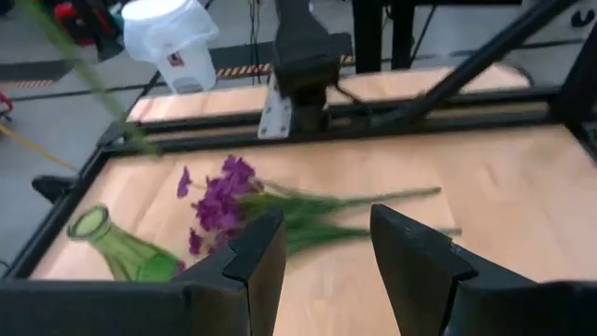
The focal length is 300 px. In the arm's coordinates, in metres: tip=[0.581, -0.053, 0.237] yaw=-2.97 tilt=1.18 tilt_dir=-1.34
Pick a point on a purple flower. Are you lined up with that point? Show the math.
Purple flower: pixel (196, 239)
Where the gripper would land if lowered vertically: below the image
Gap right in the image: about -0.176 m
Gap up in the image: about 0.153 m
Image right, in the arm's axes = (cos(yaw), sin(yaw)) = (cos(-2.97), sin(-2.97)) = (-0.985, -0.171)
Image up, in the arm's axes = (-sin(yaw), cos(yaw)) = (0.171, -0.985)
Move = gap right * image right + gap up * image up = -0.176 * (-0.985, -0.171) + 0.153 * (0.171, -0.985) = (0.200, -0.121) m
Target = tip + move = (0.581, -0.053) + (0.200, -0.121) = (0.781, -0.174) m
Distance to move = sqrt(0.200^2 + (-0.121)^2) = 0.234 m
Lined up (within 0.02 m)? 0.234 >= 0.02, so no
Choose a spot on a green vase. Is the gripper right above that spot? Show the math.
Green vase: pixel (140, 262)
Where the gripper would land if lowered vertically: below the image
Gap right in the image: about -0.206 m
Gap up in the image: about 0.098 m
Image right, in the arm's axes = (cos(yaw), sin(yaw)) = (cos(-2.97), sin(-2.97)) = (-0.985, -0.171)
Image up, in the arm's axes = (-sin(yaw), cos(yaw)) = (0.171, -0.985)
Move = gap right * image right + gap up * image up = -0.206 * (-0.985, -0.171) + 0.098 * (0.171, -0.985) = (0.220, -0.061) m
Target = tip + move = (0.581, -0.053) + (0.220, -0.061) = (0.801, -0.114) m
Distance to move = sqrt(0.220^2 + (-0.061)^2) = 0.228 m
Lined up (within 0.02 m)? 0.228 >= 0.02, so no
